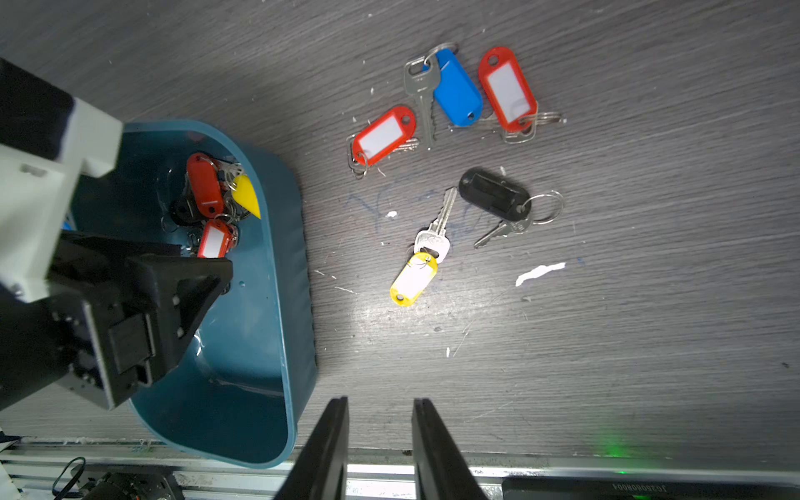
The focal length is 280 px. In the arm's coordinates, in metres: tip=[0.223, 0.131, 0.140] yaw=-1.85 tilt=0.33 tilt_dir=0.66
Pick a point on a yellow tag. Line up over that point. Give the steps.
Yellow tag: pixel (418, 273)
Where the gripper would land: (435, 277)
Gap right in the picture ≈ -0.013 m
Gap up in the picture ≈ 0.002 m
Picture right, in the arm's axes = (cos(yaw), sin(yaw)) = (cos(-1.85), sin(-1.85)) = (-0.276, -0.961)
Picture up, in the arm's axes = (-sin(yaw), cos(yaw)) = (0.961, -0.276)
Move = gap right × picture right + gap up × picture up = -0.013 × (-0.276, -0.961) + 0.002 × (0.961, -0.276) = (0.006, 0.012) m
New position = tip + move = (0.223, 0.131) + (0.006, 0.012) = (0.229, 0.143) m
Length of the move = √(0.006² + 0.012²) = 0.013 m
Lined up before moving (within 0.02 m)? 0.013 < 0.02, so yes
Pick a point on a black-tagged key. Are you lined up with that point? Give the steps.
Black-tagged key: pixel (496, 195)
Where the gripper would land: (435, 277)
Gap right in the picture ≈ 0.038 m
Gap up in the picture ≈ 0.059 m
Picture right, in the arm's axes = (cos(yaw), sin(yaw)) = (cos(-1.85), sin(-1.85)) = (-0.276, -0.961)
Picture up, in the arm's axes = (-sin(yaw), cos(yaw)) = (0.961, -0.276)
Move = gap right × picture right + gap up × picture up = 0.038 × (-0.276, -0.961) + 0.059 × (0.961, -0.276) = (0.046, -0.053) m
New position = tip + move = (0.223, 0.131) + (0.046, -0.053) = (0.269, 0.078) m
Length of the move = √(0.046² + (-0.053)²) = 0.070 m
Lined up (within 0.02 m)? 0.070 ≥ 0.02, so no
